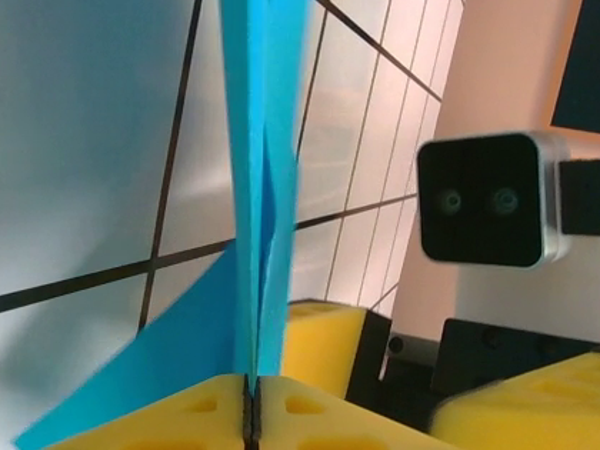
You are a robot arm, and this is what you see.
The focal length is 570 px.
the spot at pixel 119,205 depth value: 14.1 centimetres
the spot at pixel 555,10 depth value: 61.9 centimetres
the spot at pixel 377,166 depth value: 40.4 centimetres
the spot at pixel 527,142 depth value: 16.7 centimetres
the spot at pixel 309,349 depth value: 16.1 centimetres
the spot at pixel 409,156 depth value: 50.7 centimetres
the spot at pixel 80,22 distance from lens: 11.3 centimetres
